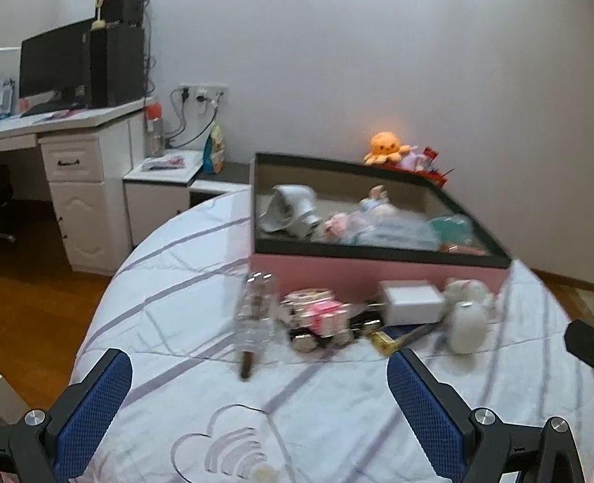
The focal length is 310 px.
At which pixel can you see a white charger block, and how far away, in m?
[410,302], 0.233 m

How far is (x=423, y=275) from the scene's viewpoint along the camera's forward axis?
26.3 centimetres

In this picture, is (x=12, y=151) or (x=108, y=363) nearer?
(x=108, y=363)

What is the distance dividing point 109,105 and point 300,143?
888 mm

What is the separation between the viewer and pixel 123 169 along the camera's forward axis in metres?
1.12

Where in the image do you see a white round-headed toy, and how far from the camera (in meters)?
(468,318), 0.222 meters

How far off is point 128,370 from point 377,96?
1.51 m

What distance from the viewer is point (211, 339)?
0.21m

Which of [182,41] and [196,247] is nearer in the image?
[196,247]

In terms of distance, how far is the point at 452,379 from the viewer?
20.8 cm

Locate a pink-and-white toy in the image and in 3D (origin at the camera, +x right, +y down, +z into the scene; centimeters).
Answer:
(315, 316), at (1.3, 5.1, 21.1)

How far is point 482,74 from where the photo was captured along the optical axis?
1225 millimetres

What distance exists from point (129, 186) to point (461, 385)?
1.30 m

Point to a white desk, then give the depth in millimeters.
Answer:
(63, 142), 870 millimeters

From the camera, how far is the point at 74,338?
0.90 m

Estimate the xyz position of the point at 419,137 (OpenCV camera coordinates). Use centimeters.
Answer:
(62.8, -52.6, 142.8)

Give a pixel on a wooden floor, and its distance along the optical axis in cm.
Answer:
(13,293), 97.3 cm

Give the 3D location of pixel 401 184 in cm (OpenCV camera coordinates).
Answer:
(16.8, -9.1, 47.0)

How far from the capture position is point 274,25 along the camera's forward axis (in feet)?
3.79

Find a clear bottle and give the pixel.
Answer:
(257, 316)

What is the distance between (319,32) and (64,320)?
1654mm

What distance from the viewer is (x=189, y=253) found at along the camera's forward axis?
0.955 ft

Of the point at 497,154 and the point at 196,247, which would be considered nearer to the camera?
the point at 196,247
